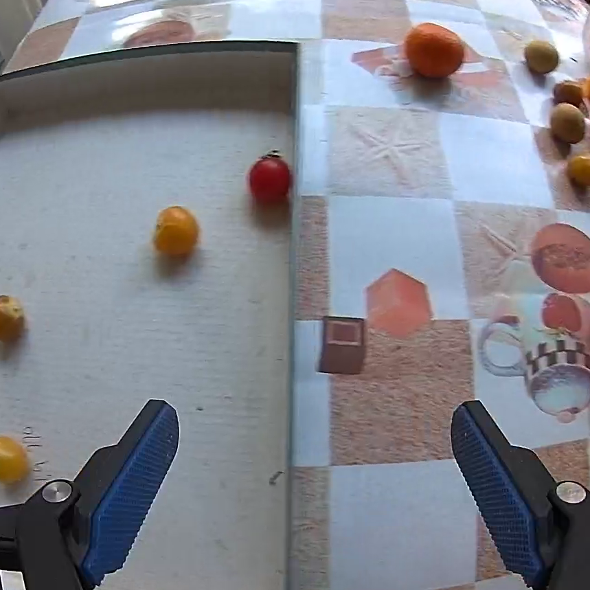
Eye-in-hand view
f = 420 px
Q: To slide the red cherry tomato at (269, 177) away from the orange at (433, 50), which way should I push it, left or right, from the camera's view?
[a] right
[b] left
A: b
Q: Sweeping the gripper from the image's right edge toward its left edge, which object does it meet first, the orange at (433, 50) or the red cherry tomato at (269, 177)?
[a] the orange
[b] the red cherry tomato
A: a
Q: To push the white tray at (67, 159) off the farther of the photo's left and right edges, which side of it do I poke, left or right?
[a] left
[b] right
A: a
